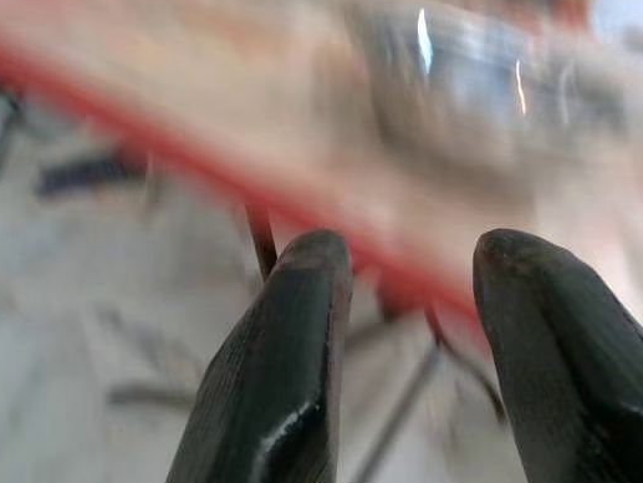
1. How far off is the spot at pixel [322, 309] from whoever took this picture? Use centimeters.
6.7
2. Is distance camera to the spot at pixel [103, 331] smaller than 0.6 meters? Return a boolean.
false
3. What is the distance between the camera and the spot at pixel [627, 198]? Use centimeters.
26.9
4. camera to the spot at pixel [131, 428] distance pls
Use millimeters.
892
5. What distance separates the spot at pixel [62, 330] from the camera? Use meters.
1.033
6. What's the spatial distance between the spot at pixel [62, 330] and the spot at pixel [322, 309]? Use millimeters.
1111
